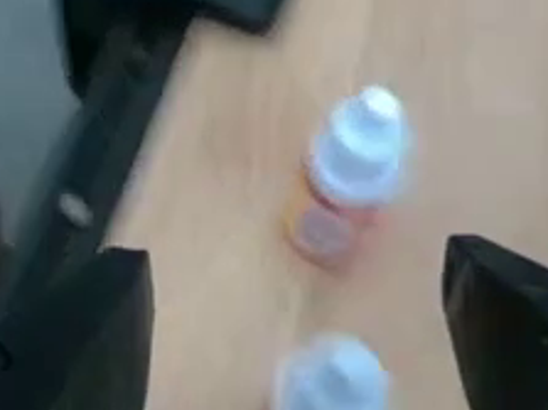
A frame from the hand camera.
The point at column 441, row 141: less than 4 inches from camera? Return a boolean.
False
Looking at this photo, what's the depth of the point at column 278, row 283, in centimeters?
17.7 centimeters.
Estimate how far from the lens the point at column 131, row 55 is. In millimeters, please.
Approximately 203 millimeters.
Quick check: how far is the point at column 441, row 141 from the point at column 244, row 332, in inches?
My estimate is 2.8 inches.
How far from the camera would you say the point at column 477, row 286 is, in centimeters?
Close to 9.7 centimeters.
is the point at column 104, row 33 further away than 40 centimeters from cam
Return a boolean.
False
